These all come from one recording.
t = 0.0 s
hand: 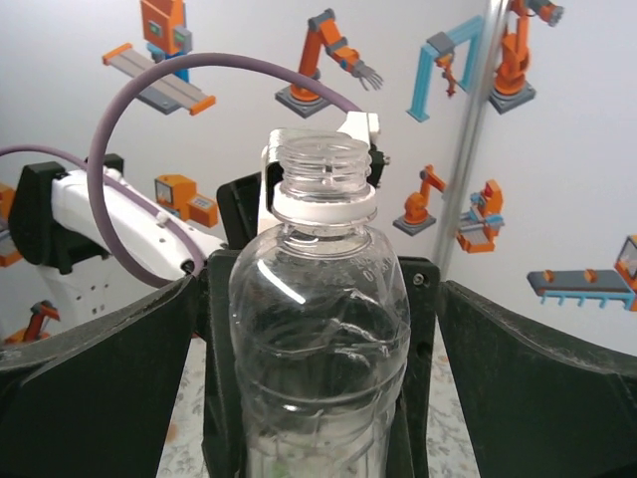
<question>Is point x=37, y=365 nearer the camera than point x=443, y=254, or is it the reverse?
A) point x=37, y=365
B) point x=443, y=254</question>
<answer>A) point x=37, y=365</answer>
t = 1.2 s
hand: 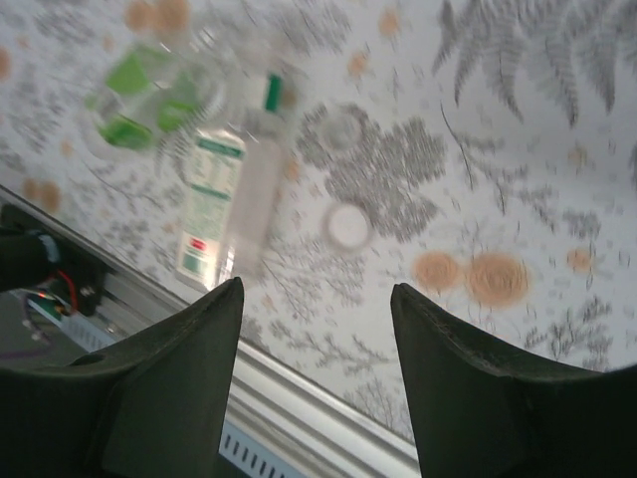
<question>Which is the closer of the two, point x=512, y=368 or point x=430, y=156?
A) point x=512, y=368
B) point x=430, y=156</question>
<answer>A) point x=512, y=368</answer>
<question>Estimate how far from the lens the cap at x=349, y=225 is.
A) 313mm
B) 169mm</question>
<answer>A) 313mm</answer>
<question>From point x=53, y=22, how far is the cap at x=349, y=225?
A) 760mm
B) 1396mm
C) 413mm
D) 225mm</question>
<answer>C) 413mm</answer>
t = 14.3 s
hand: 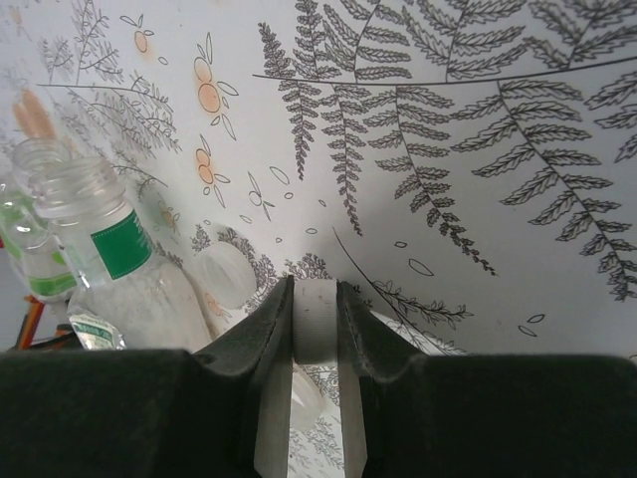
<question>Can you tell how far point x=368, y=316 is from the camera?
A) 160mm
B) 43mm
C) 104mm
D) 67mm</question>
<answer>C) 104mm</answer>
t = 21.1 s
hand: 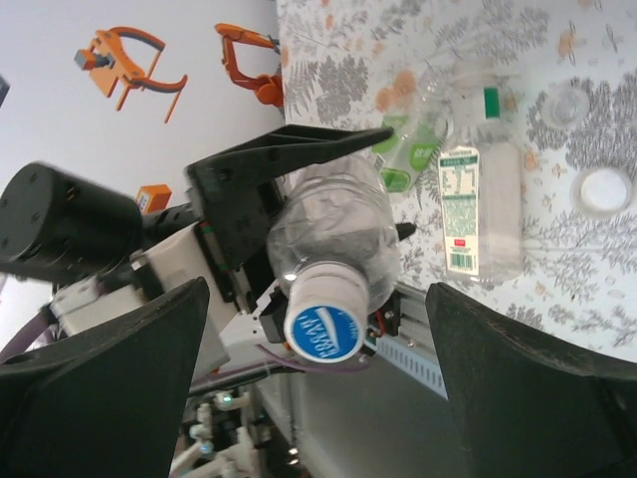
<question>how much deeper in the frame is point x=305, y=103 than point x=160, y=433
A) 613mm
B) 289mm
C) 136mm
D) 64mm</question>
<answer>A) 613mm</answer>
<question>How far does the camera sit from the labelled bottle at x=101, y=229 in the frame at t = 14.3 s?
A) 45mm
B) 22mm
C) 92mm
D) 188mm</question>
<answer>D) 188mm</answer>
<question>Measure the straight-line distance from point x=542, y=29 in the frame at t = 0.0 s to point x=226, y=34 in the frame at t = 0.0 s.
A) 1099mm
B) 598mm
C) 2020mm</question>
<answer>B) 598mm</answer>
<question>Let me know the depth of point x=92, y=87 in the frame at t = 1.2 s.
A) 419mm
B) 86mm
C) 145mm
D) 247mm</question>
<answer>A) 419mm</answer>
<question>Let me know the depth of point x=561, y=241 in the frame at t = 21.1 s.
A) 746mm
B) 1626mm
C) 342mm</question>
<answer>C) 342mm</answer>
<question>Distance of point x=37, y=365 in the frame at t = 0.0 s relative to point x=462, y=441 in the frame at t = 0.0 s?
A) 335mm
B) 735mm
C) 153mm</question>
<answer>B) 735mm</answer>
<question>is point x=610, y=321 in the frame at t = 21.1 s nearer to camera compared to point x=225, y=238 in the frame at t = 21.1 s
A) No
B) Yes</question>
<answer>A) No</answer>
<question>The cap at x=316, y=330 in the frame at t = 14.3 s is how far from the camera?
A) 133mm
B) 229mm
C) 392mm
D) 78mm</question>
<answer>A) 133mm</answer>
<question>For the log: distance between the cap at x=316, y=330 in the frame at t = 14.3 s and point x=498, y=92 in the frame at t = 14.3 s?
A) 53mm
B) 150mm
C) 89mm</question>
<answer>C) 89mm</answer>
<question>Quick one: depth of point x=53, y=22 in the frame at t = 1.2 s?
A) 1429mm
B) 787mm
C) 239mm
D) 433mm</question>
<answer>D) 433mm</answer>
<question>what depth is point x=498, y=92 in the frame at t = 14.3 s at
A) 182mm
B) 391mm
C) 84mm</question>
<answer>C) 84mm</answer>
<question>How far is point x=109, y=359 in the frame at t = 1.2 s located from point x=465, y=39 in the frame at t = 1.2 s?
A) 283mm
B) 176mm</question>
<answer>A) 283mm</answer>
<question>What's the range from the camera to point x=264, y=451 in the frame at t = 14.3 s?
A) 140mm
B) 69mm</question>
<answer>B) 69mm</answer>
